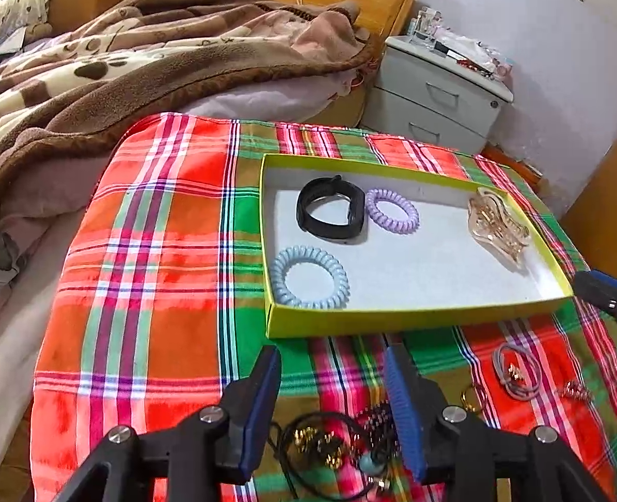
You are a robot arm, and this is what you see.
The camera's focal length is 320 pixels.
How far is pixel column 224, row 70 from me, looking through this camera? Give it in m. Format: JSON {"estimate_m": 0.470}
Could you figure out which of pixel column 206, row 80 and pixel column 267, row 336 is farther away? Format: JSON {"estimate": "pixel column 206, row 80"}
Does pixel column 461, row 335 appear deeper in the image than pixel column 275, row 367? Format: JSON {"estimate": true}
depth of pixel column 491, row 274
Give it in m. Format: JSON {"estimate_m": 0.257}
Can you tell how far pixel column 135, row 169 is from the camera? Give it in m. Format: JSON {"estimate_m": 0.256}
